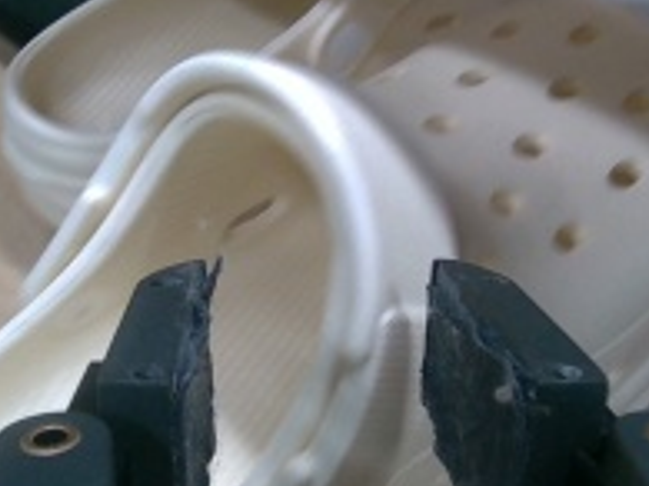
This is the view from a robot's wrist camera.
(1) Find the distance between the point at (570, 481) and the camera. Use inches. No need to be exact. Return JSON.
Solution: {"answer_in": 3}
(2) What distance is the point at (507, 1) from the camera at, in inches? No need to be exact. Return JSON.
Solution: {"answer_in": 10}
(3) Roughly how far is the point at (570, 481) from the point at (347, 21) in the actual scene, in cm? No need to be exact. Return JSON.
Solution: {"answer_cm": 17}
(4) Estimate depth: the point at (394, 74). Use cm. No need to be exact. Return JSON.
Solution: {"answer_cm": 24}
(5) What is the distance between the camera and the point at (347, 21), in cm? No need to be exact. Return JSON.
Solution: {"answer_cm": 22}
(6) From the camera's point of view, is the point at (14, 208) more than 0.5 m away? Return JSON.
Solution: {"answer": false}
